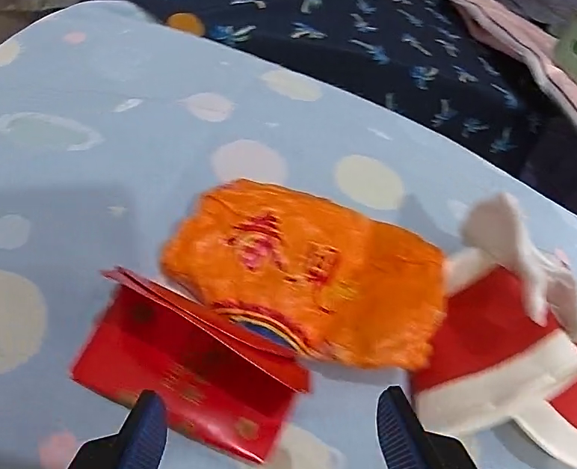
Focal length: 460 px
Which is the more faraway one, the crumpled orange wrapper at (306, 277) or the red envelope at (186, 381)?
The crumpled orange wrapper is the farther one.
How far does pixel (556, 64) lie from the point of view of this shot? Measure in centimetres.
Roughly 63.1 cm.
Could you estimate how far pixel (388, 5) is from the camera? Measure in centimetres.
70.4 cm, roughly.
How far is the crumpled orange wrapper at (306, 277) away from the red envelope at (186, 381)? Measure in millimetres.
Somewhere around 74 mm.
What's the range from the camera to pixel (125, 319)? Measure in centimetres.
Estimated at 18.6 cm.
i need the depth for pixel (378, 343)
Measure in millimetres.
I'd say 199 mm.
